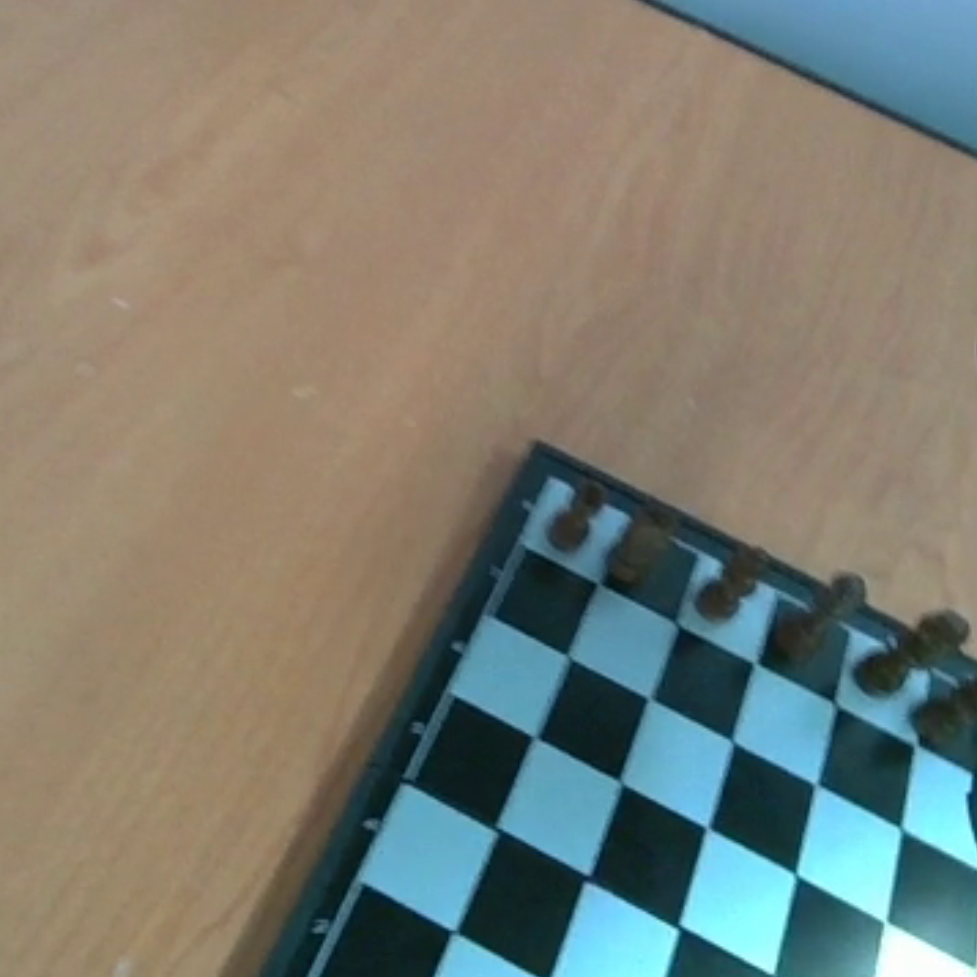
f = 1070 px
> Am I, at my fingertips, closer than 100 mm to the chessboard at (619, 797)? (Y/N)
N
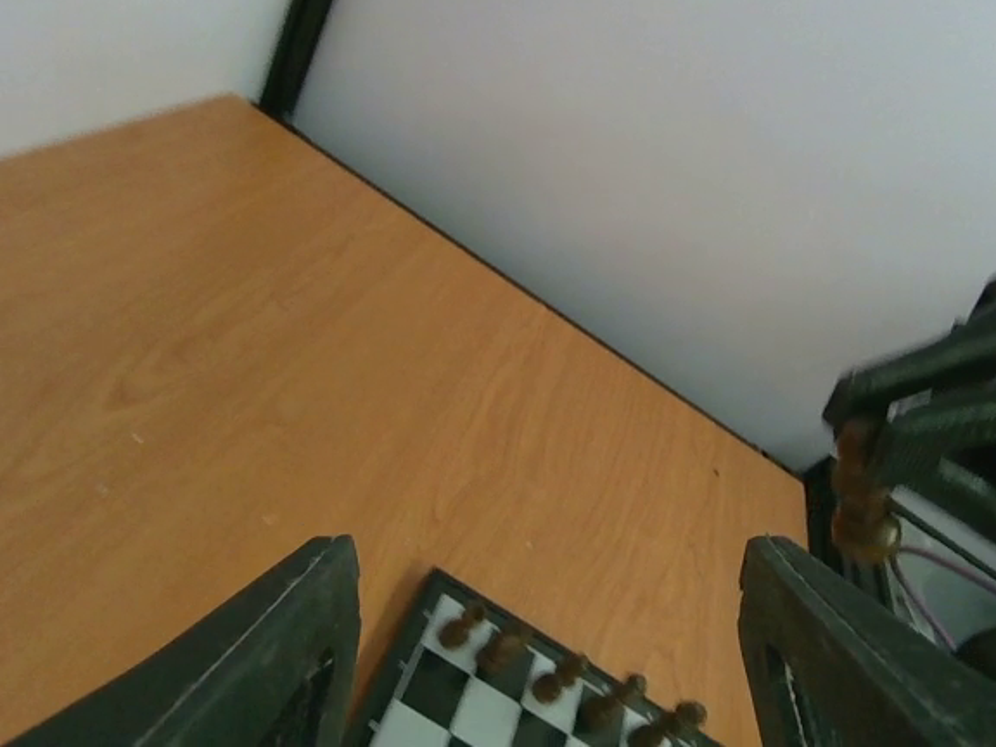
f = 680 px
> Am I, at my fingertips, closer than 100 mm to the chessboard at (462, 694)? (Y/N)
N
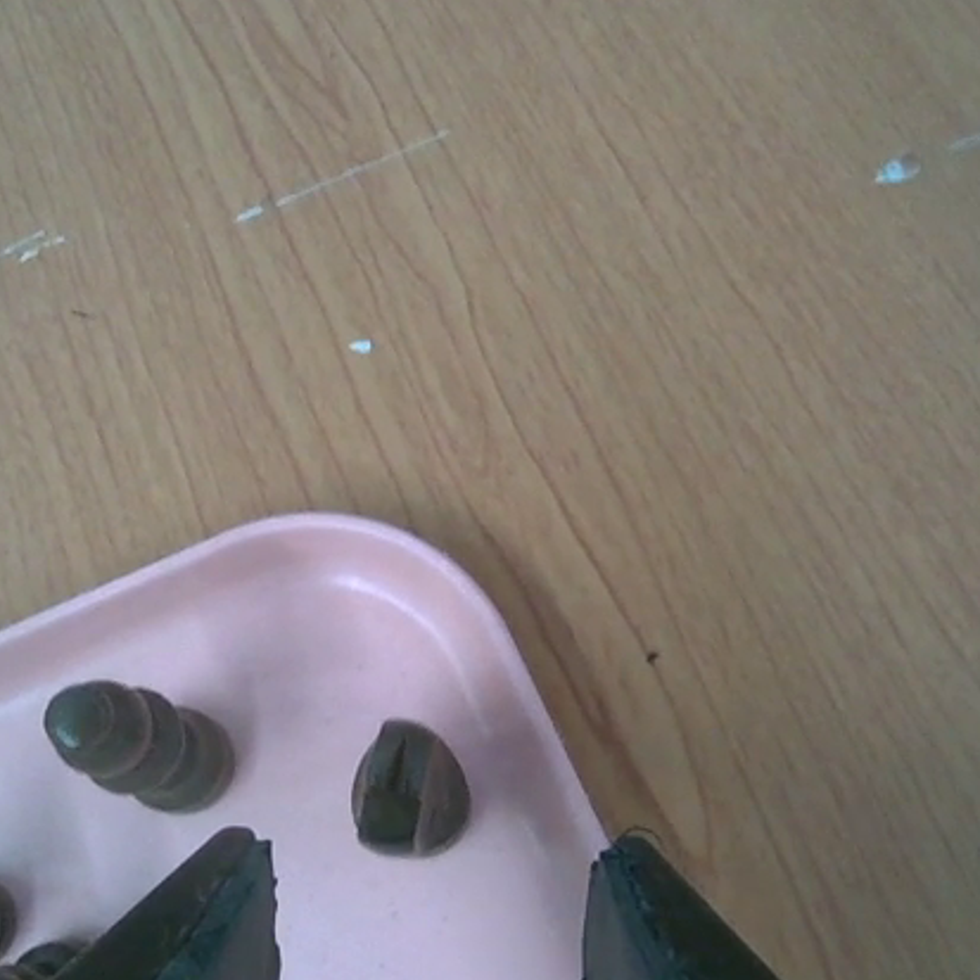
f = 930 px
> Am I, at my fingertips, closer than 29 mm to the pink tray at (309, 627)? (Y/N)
N
